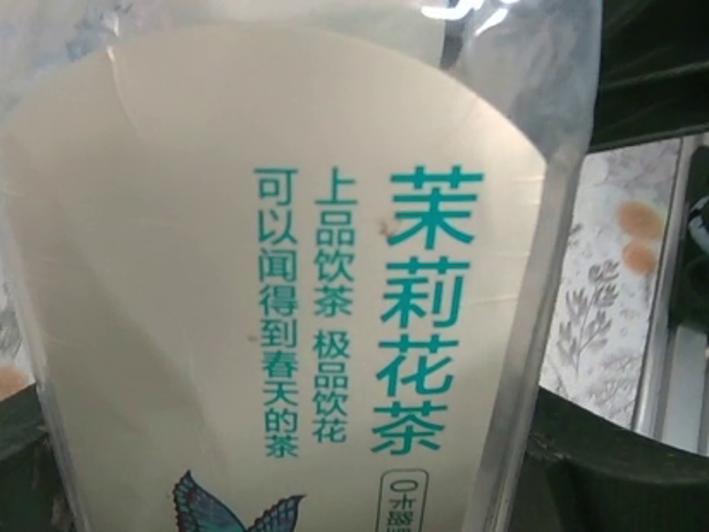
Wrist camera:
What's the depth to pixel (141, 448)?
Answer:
It's 6.6 cm away.
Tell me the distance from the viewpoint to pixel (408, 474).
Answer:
6.8 cm from the camera.
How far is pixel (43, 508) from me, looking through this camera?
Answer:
The camera is 7.6 cm from pixel (43, 508).
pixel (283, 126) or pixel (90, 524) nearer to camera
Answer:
Pixel (283, 126), I think.
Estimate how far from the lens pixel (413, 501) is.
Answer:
Close to 7.0 cm.
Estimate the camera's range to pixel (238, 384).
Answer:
Close to 6.1 cm.
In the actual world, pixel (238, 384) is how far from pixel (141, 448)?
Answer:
Estimated: 1.4 cm.
